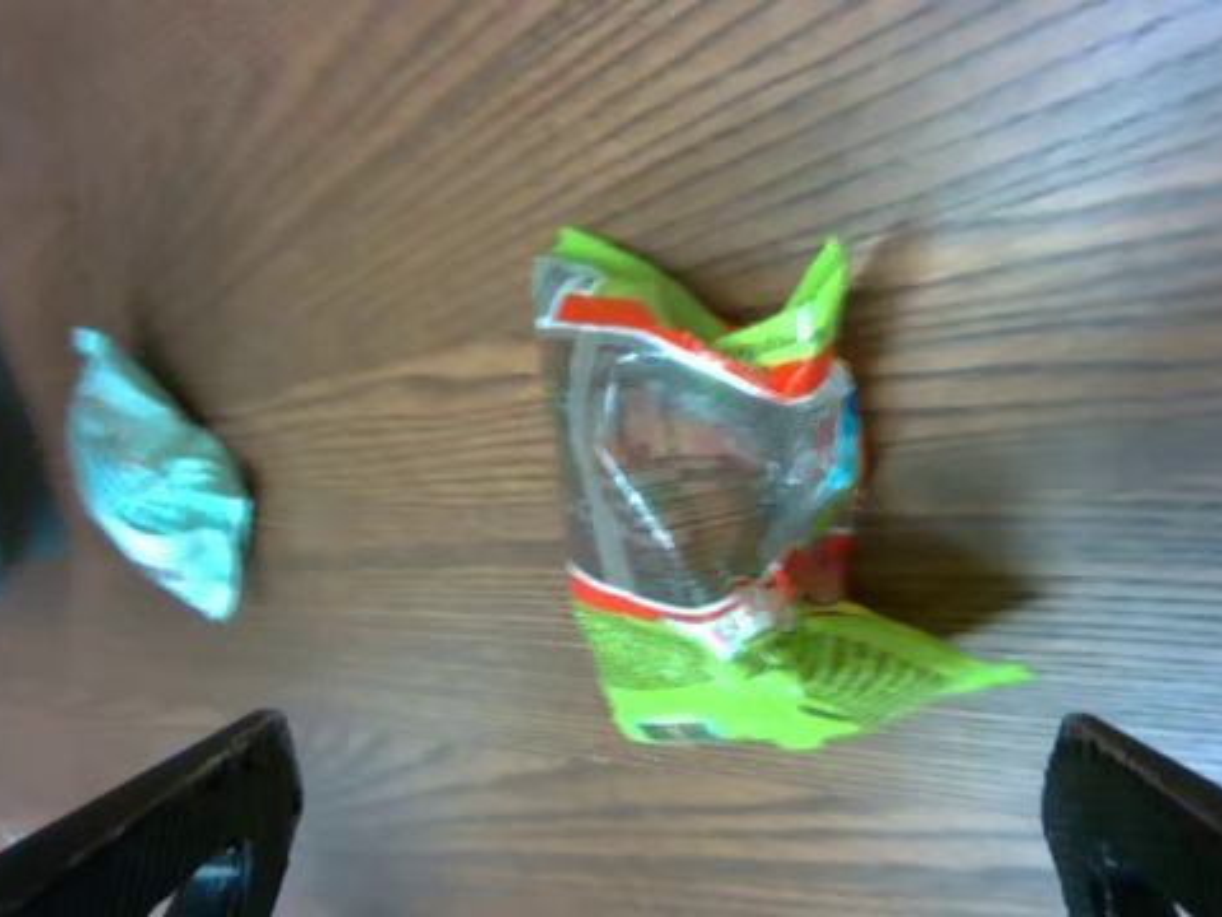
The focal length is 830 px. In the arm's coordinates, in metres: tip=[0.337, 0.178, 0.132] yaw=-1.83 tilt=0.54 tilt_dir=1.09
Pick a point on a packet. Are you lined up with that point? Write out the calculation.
Packet: pixel (706, 419)
Where the gripper would land: (951, 440)
Offset right in the image ≈ -0.039 m
Offset up in the image ≈ 0.014 m
Image right, in the arm's axes = (cos(yaw), sin(yaw)) = (cos(-1.83), sin(-1.83)) = (-0.256, -0.967)
Image up, in the arm's axes = (-sin(yaw), cos(yaw)) = (0.967, -0.256)
Move = offset right * image right + offset up * image up = -0.039 * (-0.256, -0.967) + 0.014 * (0.967, -0.256) = (0.024, 0.034) m
Target = tip + move = (0.337, 0.178) + (0.024, 0.034) = (0.361, 0.212) m
Distance to move = sqrt(0.024^2 + 0.034^2) = 0.042 m
Lined up (within 0.02 m)? 0.042 >= 0.02, so no
